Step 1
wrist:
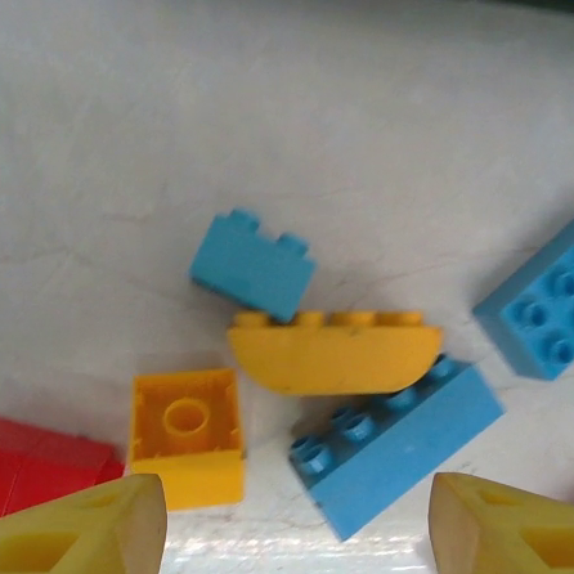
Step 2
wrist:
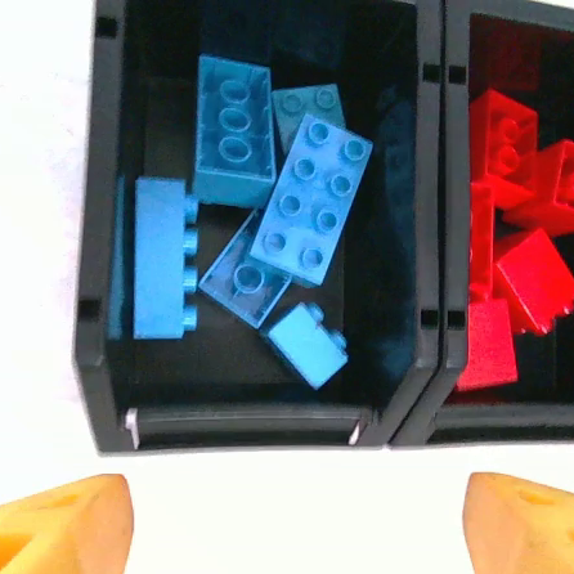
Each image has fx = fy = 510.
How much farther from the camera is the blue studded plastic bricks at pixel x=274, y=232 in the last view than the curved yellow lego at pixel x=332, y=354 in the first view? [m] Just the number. 0.053
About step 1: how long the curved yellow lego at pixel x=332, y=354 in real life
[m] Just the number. 0.061
